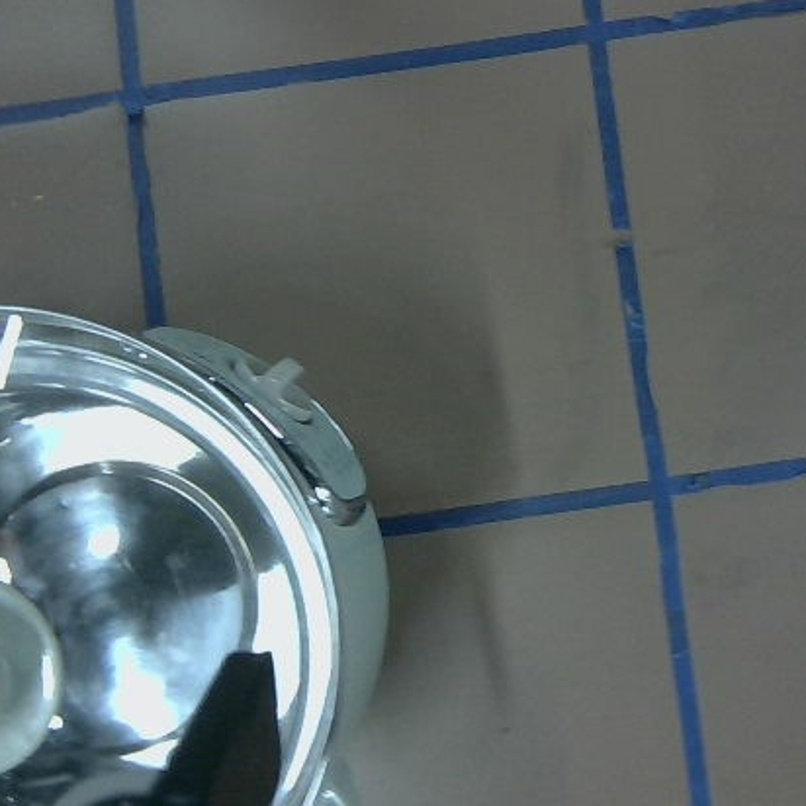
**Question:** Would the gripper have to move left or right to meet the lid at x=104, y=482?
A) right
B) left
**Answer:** B)

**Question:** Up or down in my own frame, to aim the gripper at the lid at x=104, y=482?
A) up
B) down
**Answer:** B)

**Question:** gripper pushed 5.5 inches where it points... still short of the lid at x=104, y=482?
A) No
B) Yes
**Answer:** B)

